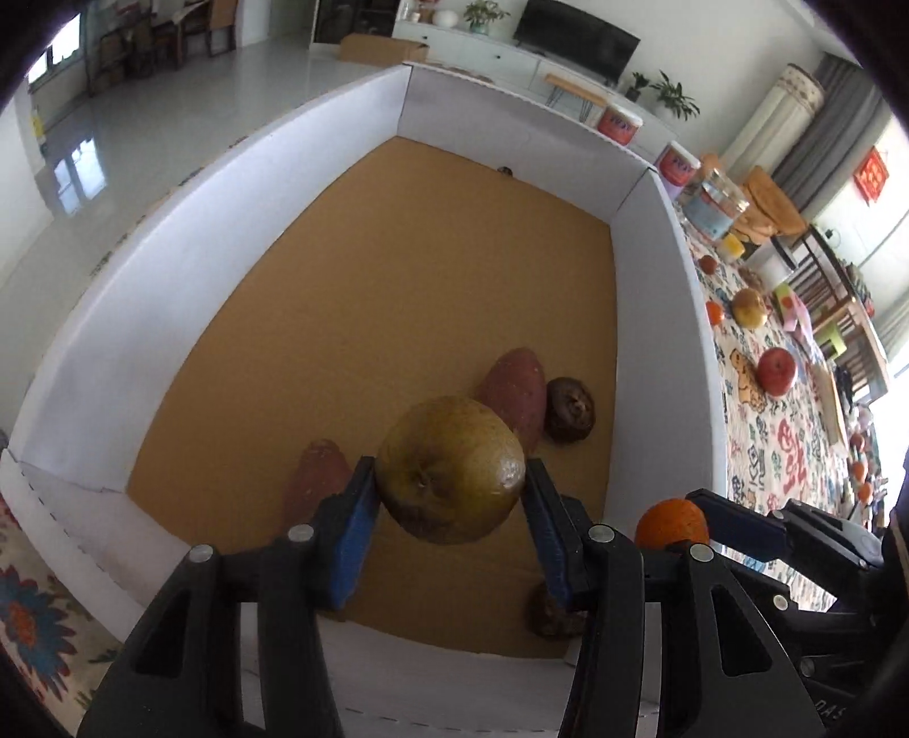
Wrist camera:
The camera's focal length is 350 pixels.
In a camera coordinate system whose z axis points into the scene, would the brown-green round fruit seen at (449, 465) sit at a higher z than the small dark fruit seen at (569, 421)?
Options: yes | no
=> no
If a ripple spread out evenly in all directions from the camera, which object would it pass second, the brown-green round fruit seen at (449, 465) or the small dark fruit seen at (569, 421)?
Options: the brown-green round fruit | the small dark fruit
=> the small dark fruit
